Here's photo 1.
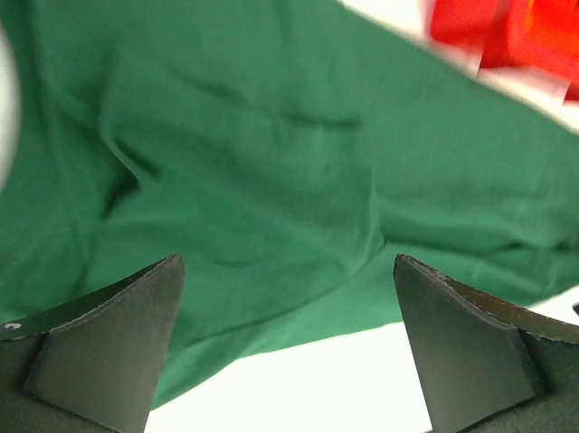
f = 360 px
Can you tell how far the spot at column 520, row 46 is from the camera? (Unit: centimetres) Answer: 21.1 cm
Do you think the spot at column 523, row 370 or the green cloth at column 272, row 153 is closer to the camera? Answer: The spot at column 523, row 370
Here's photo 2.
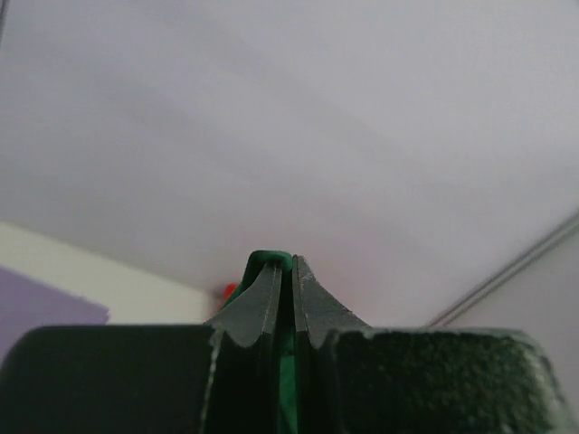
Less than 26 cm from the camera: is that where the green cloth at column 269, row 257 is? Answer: Yes
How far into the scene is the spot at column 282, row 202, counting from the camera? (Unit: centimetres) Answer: 75.7 cm
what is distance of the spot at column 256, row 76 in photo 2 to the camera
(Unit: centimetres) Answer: 59.5 cm
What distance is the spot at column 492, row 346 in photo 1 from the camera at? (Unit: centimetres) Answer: 7.7 cm
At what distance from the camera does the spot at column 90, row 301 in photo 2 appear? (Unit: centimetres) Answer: 68.2 cm
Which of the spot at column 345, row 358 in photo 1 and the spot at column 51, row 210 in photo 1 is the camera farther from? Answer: The spot at column 345, row 358 in photo 1
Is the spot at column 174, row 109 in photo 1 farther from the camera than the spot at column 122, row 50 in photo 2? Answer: No
